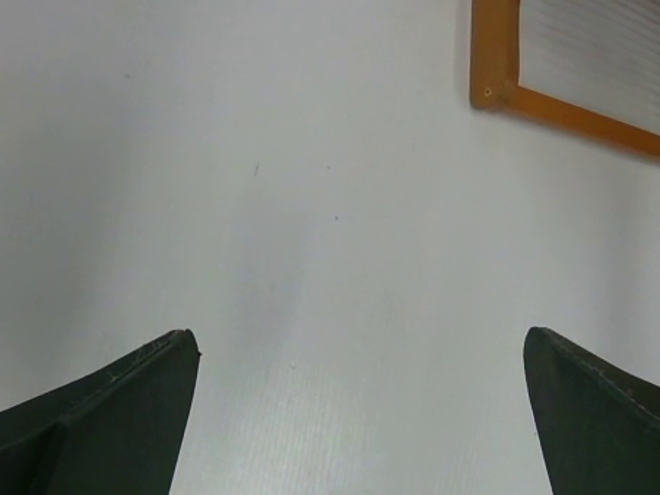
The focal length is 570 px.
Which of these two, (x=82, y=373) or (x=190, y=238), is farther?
(x=190, y=238)

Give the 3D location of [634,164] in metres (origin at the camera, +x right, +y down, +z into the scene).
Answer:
(0.265, -0.072, 0.485)

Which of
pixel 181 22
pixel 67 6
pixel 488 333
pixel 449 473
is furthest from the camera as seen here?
pixel 488 333

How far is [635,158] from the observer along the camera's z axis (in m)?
0.486

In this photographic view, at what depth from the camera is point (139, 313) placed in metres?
0.304

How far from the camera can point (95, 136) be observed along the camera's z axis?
1.013 feet

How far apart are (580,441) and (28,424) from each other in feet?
0.318

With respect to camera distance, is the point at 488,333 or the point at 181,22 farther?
the point at 488,333

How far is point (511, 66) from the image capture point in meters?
0.390

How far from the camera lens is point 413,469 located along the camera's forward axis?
357mm

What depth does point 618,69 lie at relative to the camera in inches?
19.37

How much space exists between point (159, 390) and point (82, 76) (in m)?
0.242

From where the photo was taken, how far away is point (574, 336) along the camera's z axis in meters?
0.429

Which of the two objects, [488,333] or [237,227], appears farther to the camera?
[488,333]

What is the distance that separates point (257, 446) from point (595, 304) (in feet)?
0.946

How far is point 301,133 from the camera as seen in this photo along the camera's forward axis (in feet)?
1.176

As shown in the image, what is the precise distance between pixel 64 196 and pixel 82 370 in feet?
0.292

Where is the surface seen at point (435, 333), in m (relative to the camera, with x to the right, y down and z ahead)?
(0.071, 0.058, 0.378)

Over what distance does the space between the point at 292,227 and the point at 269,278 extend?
3.5 centimetres

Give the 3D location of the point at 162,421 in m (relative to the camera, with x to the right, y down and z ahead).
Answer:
(-0.037, 0.038, 0.125)

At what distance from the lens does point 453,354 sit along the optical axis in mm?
381

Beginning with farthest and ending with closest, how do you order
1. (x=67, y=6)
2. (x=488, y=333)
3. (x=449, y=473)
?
1. (x=488, y=333)
2. (x=449, y=473)
3. (x=67, y=6)

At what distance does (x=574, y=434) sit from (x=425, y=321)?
0.266 m
